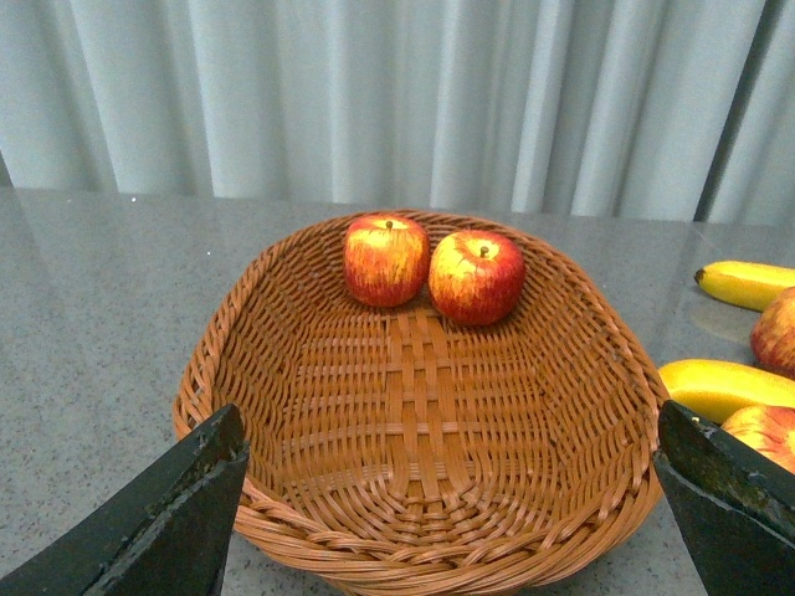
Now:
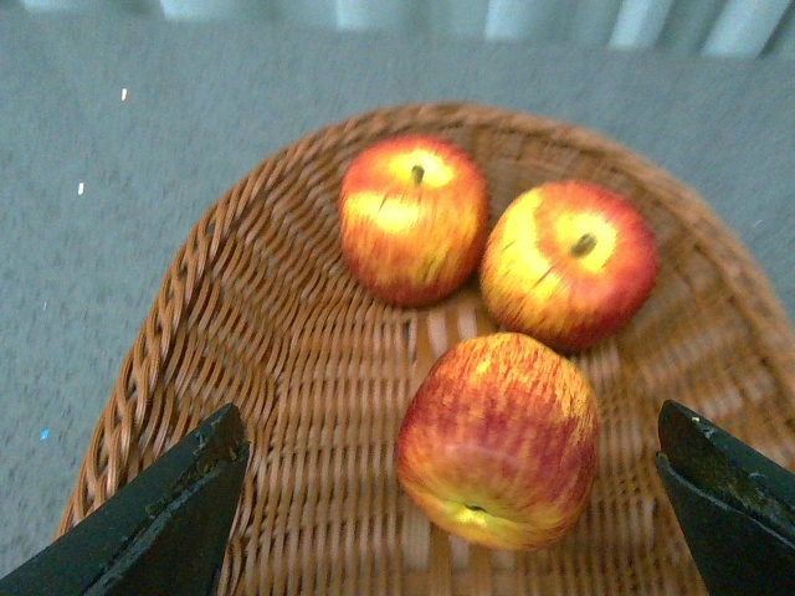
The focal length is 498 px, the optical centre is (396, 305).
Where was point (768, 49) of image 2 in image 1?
[610, 215]
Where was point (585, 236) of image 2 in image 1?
[483, 247]
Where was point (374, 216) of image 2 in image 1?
[365, 239]
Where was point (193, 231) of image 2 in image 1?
[259, 252]
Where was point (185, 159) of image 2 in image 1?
[232, 259]
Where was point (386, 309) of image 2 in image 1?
[370, 315]
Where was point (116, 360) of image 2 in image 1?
[188, 347]
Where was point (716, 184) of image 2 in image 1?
hidden
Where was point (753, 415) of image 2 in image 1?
[582, 323]
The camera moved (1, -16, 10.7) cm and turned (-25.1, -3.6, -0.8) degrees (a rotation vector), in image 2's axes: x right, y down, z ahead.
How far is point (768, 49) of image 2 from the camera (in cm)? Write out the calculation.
Match in image 1: (610, 215)
Lens distortion: small
Corrected for the turn = (610, 215) rotated by (25.1, 3.6, 0.8) degrees = (702, -52)
Shift in y = -52 − 49 = -101 px
Pixels from centre = -52 − 305 = -357 px
Depth = (focal length × move down − pixels from centre × move ahead) ÷ shift = (498 × (-16) − (-357) × 10.7) ÷ (-101) = (-7968 − (-3819.9)) ÷ (-101) = -4148.1 ÷ (-101) = 41.1 cm
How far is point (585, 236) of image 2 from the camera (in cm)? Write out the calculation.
Match in image 1: (483, 247)
Lens distortion: small
Corrected for the turn = (483, 247) rotated by (25.1, 3.6, 0.8) degrees = (536, -4)
Shift in y = -4 − 236 = -240 px
Pixels from centre = -4 − 305 = -309 px
Depth = (focal length × move down − pixels from centre × move ahead) ÷ shift = (498 × (-16) − (-309) × 10.7) ÷ (-240) = (-7968 − (-3306.3)) ÷ (-240) = -4661.7 ÷ (-240) = 19.4 cm
